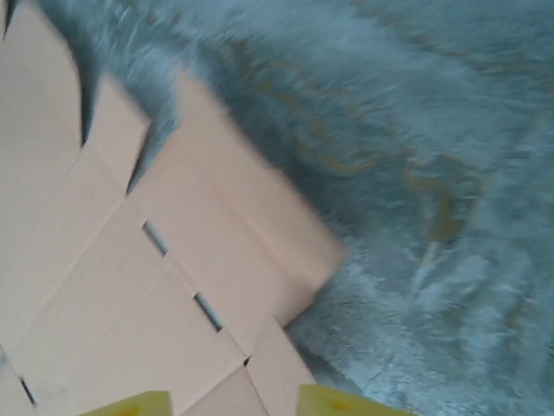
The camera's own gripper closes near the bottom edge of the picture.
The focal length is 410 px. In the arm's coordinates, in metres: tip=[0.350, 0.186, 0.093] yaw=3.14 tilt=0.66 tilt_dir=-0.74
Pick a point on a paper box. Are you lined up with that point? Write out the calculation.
Paper box: at (114, 295)
Spot straight below the gripper: (331, 336)
Offset right in the image ~ -0.117 m
Offset up in the image ~ 0.011 m
Image right, in the arm's axes = (cos(yaw), sin(yaw)) = (cos(3.14), sin(3.14)) = (-1.000, 0.002)
Image up, in the arm's axes = (-sin(yaw), cos(yaw)) = (-0.002, -1.000)
Move = offset right * image right + offset up * image up = -0.117 * (-1.000, 0.002) + 0.011 * (-0.002, -1.000) = (0.117, -0.011) m
Target = tip + move = (0.350, 0.186) + (0.117, -0.011) = (0.467, 0.175) m
Distance to move = sqrt(0.117**2 + (-0.011)**2) = 0.118 m
Lined up (within 0.02 m)? 0.118 >= 0.02, so no
